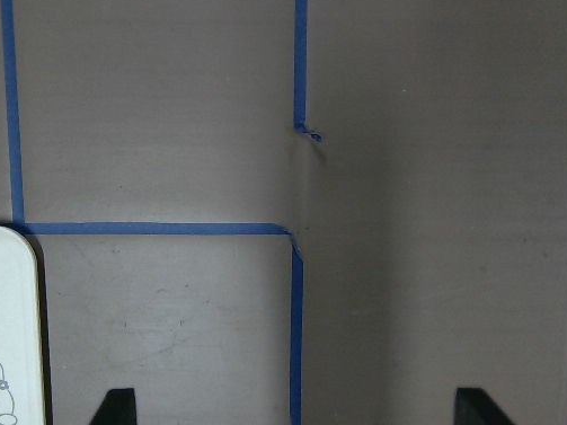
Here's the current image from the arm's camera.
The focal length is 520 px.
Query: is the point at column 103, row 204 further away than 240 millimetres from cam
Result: Yes
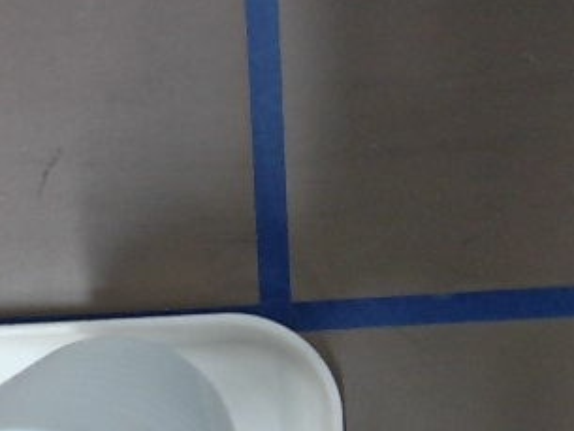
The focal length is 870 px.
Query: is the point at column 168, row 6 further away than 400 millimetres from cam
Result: No
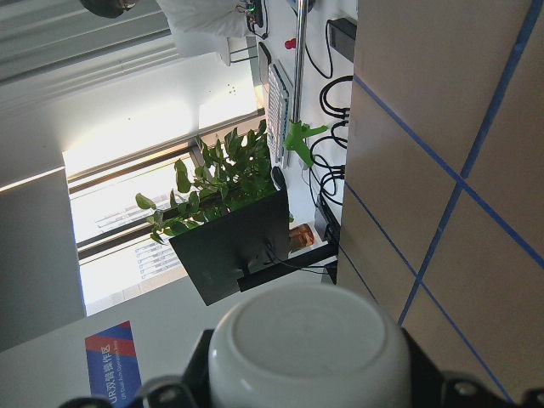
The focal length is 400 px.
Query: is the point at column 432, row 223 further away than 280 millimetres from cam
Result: Yes
